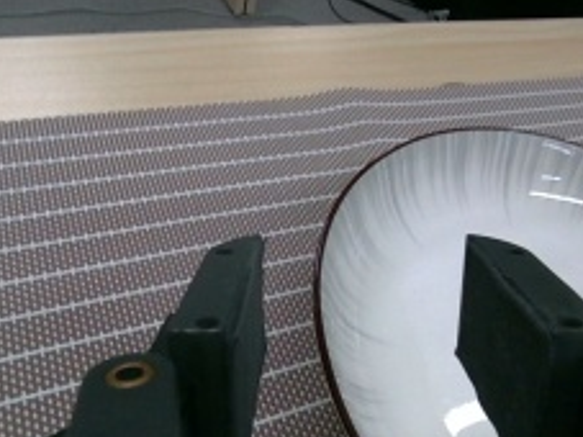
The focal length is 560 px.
is the camera less than 11 centimetres away from the surface at column 273, row 381
Answer:
nope
What's the camera depth reading for the mat at column 8, row 232 in cm? Digits only.
Answer:
18.2
I'm trying to figure out if the surface at column 26, row 6 or the surface at column 265, row 410 is closer to the camera. Which?
Answer:
surface at column 265, row 410
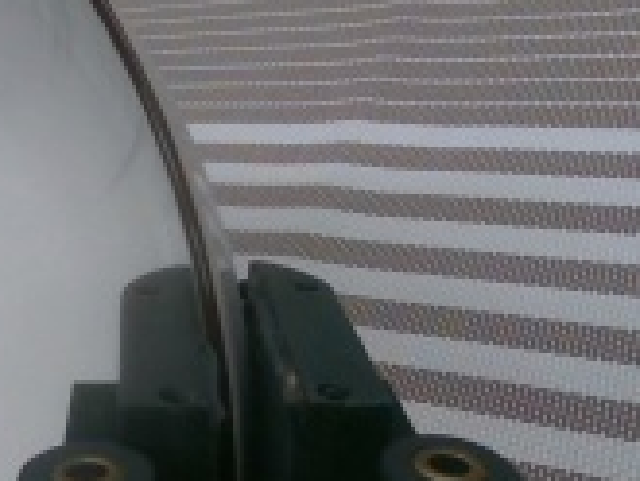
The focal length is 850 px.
is the camera less than 10 centimetres away from the surface at column 463, row 254
Answer:
nope
What's the camera depth reading for the surface at column 164, row 230 in cm? Digits only.
Answer:
11.6
I'm trying to figure out if the surface at column 537, row 374 or the surface at column 479, row 98 is closer to the camera. Which?
Answer:
surface at column 537, row 374
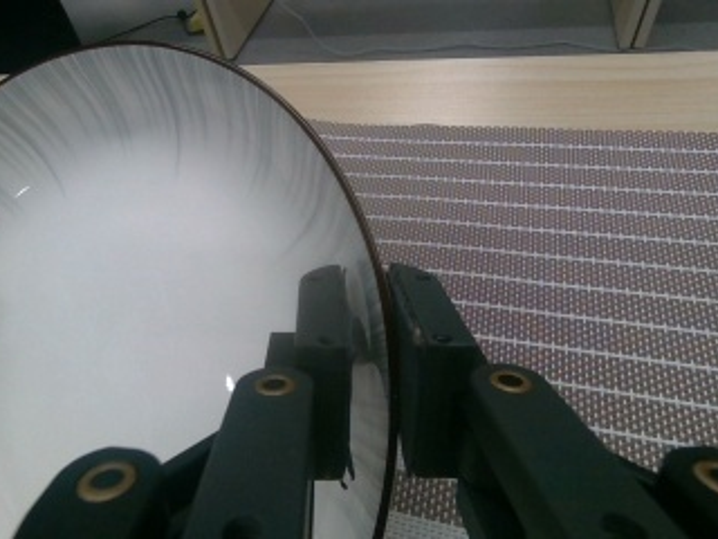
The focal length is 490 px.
is the camera less than 38 centimetres away from the plate at column 124, row 257
Answer:
yep
What's the camera depth reading for the surface at column 674, row 385 in cm? Digits only.
Answer:
15.7
I'm trying to figure out if the surface at column 660, row 84 or the surface at column 472, row 517 is closer to the camera. Which?
Answer:
surface at column 472, row 517
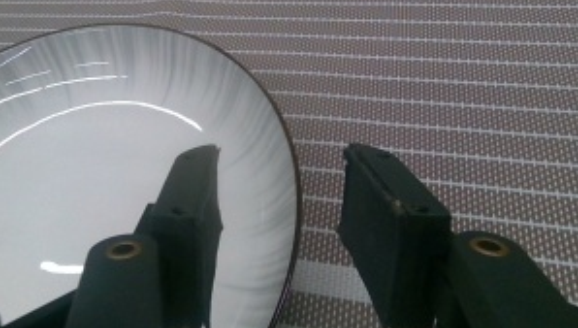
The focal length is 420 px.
is the camera less than 20 centimetres away from the surface at column 330, row 251
Answer:
yep
What's the camera depth reading for the mat at column 474, row 80 in cm? Digits only.
Answer:
19.5
I'm trying to figure out if the surface at column 293, row 321 or the plate at column 57, row 138 is closer to the camera. Which?
Answer:
surface at column 293, row 321
